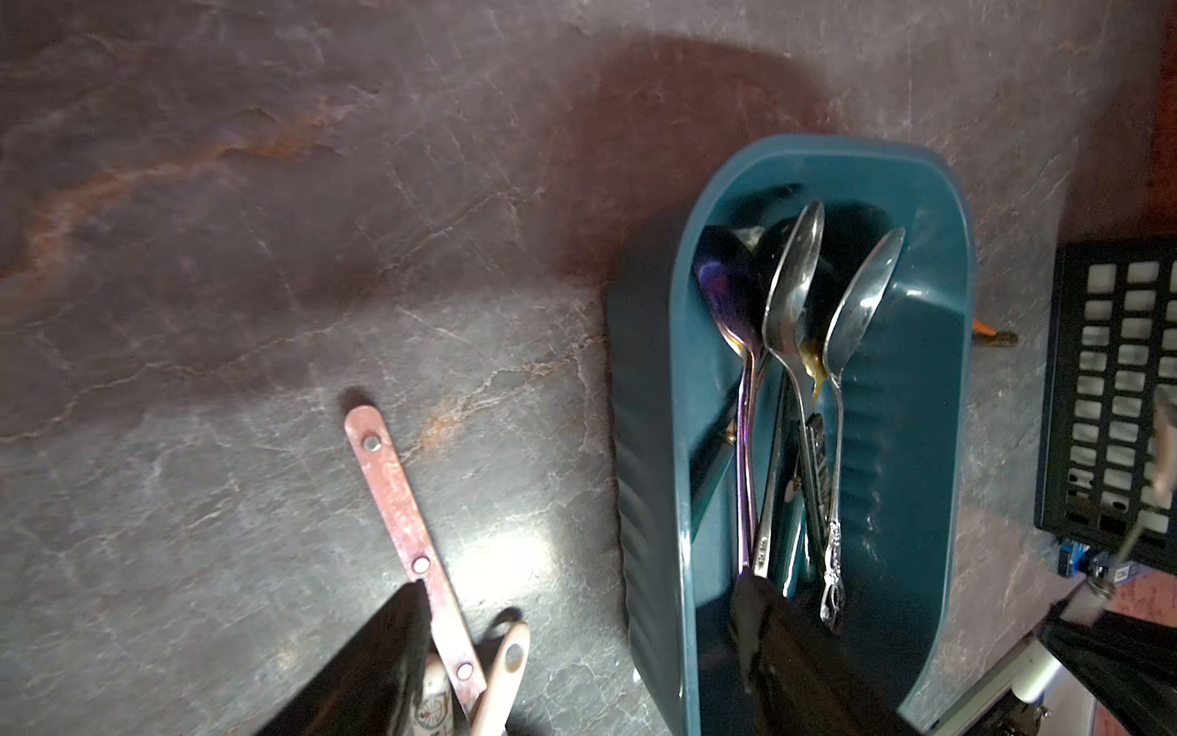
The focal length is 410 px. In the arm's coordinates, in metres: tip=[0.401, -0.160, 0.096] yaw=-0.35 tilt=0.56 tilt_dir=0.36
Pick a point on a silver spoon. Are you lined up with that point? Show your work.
Silver spoon: at (799, 256)
Where the gripper would land: (498, 475)
Gap right in the image ~ 0.115 m
Gap up in the image ~ 0.081 m
Image right, in the arm's axes = (cos(yaw), sin(yaw)) = (cos(-0.35), sin(-0.35)) = (0.939, -0.343)
Image up, in the arm's axes = (-sin(yaw), cos(yaw)) = (0.343, 0.939)
Move = gap right * image right + gap up * image up = 0.115 * (0.939, -0.343) + 0.081 * (0.343, 0.939) = (0.136, 0.037) m
New position = tip + move = (0.401, -0.160) + (0.136, 0.037) = (0.537, -0.123) m
Distance to move = sqrt(0.136**2 + 0.037**2) = 0.141 m
Lined up (within 0.02 m)? 0.141 >= 0.02, so no
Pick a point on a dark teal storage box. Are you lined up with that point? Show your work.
Dark teal storage box: at (676, 369)
Where the gripper would land: (498, 475)
Gap right in the image ~ 0.037 m
Gap up in the image ~ 0.045 m
Image right, in the arm's axes = (cos(yaw), sin(yaw)) = (cos(-0.35), sin(-0.35)) = (0.939, -0.343)
Image up, in the arm's axes = (-sin(yaw), cos(yaw)) = (0.343, 0.939)
Move = gap right * image right + gap up * image up = 0.037 * (0.939, -0.343) + 0.045 * (0.343, 0.939) = (0.050, 0.030) m
New position = tip + move = (0.401, -0.160) + (0.050, 0.030) = (0.451, -0.130) m
Distance to move = sqrt(0.050**2 + 0.030**2) = 0.058 m
Lined up (within 0.02 m)? 0.058 >= 0.02, so no
